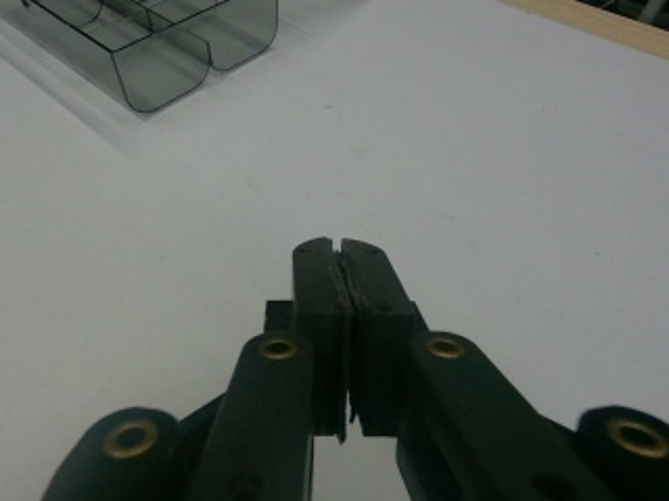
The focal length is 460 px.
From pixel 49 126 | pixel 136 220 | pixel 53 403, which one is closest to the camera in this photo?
pixel 53 403

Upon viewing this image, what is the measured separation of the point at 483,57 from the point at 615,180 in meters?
0.125

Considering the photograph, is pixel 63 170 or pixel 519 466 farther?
pixel 63 170

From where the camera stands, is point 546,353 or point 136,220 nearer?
point 546,353

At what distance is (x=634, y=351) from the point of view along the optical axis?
0.193m

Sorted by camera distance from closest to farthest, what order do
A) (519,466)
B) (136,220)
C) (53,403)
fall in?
(519,466), (53,403), (136,220)

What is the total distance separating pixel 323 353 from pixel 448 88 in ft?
0.841

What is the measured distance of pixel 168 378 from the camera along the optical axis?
6.61 inches

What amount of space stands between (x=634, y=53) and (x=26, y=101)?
0.407 meters

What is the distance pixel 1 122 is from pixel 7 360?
15.9cm

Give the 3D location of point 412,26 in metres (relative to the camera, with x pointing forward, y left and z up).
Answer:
(0.341, -0.057, 0.166)

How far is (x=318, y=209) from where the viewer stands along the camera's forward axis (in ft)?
0.739

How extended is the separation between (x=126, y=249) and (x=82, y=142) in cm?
8.5

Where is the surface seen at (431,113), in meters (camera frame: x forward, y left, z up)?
(0.277, -0.057, 0.082)

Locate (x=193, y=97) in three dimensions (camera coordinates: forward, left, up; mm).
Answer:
(273, 87, 95)

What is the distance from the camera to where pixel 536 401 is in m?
0.176

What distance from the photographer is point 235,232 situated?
212mm

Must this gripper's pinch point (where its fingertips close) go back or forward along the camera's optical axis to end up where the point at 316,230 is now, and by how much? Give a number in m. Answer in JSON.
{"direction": "forward", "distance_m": 0.104}

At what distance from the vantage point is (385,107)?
0.913 ft

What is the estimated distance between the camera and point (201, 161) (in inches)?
9.44

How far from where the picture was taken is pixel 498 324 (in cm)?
19.5

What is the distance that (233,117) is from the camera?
0.865 feet

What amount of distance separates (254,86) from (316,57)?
54 mm

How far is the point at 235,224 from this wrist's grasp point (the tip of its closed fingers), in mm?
114

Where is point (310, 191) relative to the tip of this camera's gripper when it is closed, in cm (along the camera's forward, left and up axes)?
(11.9, 1.2, 3.7)

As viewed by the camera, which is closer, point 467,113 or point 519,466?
point 519,466

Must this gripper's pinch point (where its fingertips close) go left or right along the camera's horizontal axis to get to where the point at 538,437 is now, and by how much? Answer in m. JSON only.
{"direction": "right", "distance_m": 0.025}
